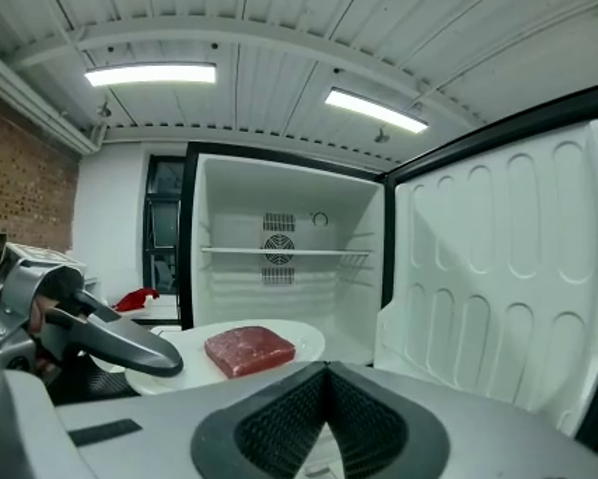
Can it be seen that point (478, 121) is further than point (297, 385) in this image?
Yes

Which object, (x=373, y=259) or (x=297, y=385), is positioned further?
(x=373, y=259)

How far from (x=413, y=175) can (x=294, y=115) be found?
9.711 ft

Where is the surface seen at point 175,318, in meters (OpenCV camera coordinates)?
(-1.539, 0.935, 2.362)

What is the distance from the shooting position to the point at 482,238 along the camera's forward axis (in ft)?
0.73

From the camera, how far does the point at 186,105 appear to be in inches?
98.58

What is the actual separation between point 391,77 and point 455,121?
3.541 feet

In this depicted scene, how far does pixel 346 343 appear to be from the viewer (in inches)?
20.18

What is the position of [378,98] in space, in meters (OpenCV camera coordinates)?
(0.909, -1.727, 2.228)

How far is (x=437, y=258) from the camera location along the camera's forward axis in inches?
11.73

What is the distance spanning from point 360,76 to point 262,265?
2.37m

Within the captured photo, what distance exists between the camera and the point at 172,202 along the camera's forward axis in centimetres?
319.3

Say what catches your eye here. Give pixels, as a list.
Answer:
- white wire shelf [280, 252]

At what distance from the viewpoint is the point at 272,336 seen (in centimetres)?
18.1

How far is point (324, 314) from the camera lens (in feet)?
2.05

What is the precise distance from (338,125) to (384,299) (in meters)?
3.17

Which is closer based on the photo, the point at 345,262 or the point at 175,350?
the point at 175,350

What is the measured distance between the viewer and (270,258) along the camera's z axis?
58.0 cm
